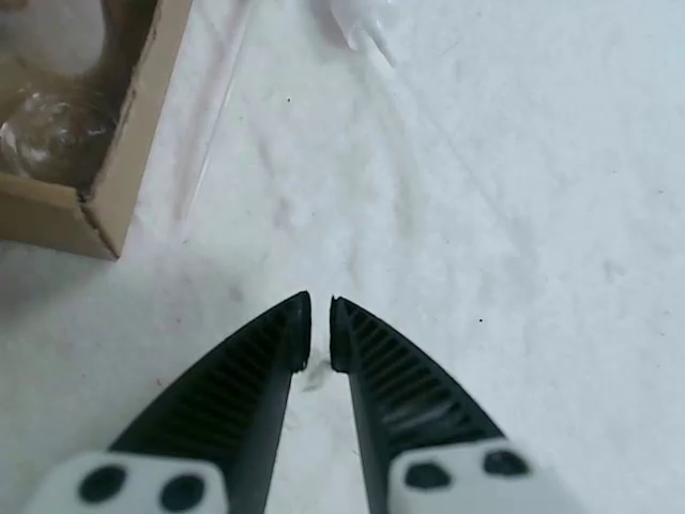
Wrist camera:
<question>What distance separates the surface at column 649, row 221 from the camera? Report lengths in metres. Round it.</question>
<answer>0.26 m.</answer>
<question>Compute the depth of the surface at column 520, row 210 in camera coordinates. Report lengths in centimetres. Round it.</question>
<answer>24 cm.</answer>
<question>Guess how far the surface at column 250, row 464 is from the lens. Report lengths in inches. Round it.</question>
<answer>4 in.</answer>
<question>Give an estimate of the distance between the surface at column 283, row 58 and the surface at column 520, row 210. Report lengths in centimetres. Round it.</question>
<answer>13 cm.</answer>
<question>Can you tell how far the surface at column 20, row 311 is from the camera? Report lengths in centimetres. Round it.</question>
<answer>17 cm.</answer>
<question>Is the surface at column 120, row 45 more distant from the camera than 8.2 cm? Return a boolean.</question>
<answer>True</answer>
